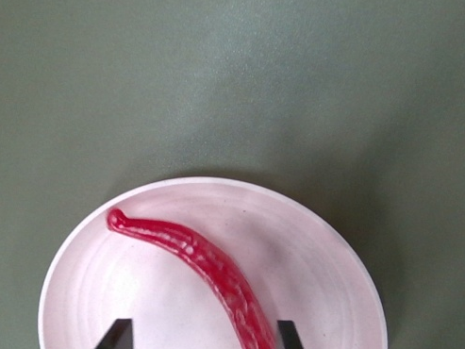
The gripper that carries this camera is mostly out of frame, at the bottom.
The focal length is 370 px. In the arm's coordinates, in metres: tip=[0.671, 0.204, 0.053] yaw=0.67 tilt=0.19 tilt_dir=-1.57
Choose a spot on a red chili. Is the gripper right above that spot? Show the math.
Red chili: pixel (215, 284)
Going straight down, the gripper lands at: (218, 290)
Offset right in the picture ≈ -0.001 m
Offset up in the picture ≈ 0.003 m
Picture right, in the arm's axes = (cos(yaw), sin(yaw)) = (cos(0.67), sin(0.67)) = (0.784, 0.621)
Picture up, in the arm's axes = (-sin(yaw), cos(yaw)) = (-0.621, 0.784)
Move = offset right · picture right + offset up · picture up = -0.001 · (0.784, 0.621) + 0.003 · (-0.621, 0.784) = (-0.003, 0.002) m
Goal = tip + move = (0.671, 0.204) + (-0.003, 0.002) = (0.668, 0.206) m
Distance to move = √((-0.003)² + 0.002²) = 0.004 m
Lined up (within 0.02 m)? 0.004 < 0.02, so yes
